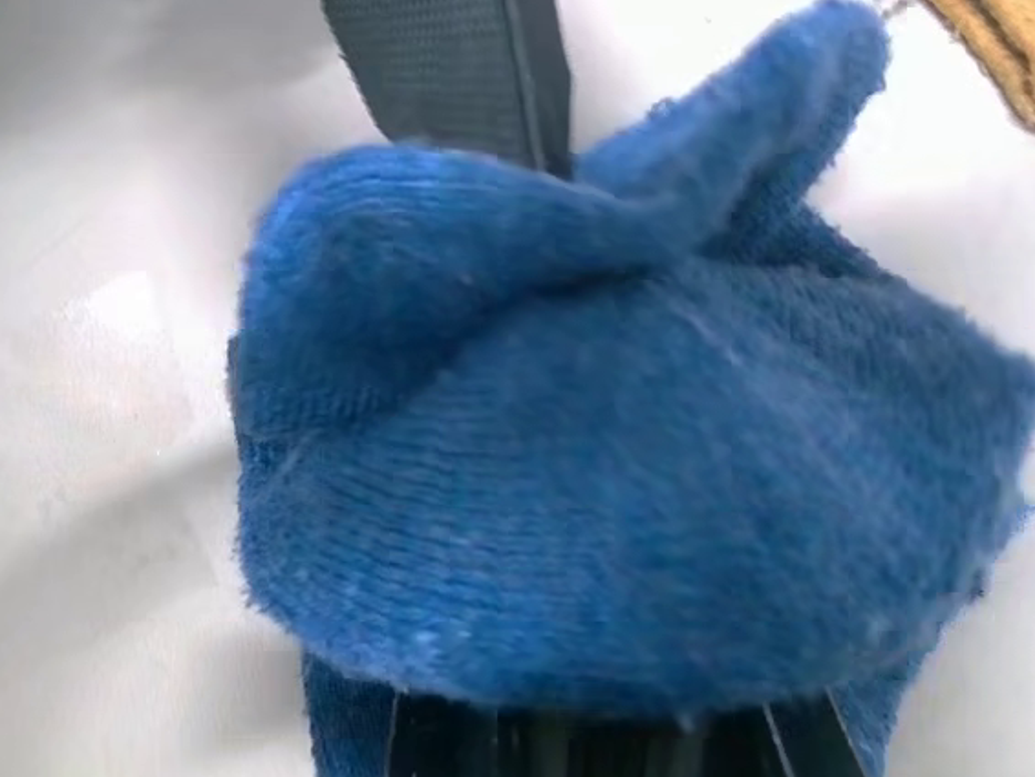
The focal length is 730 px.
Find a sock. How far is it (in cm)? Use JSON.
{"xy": [646, 467], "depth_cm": 5.5}
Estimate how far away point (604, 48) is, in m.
0.143
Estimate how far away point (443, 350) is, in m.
0.061
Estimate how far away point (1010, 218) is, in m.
0.122
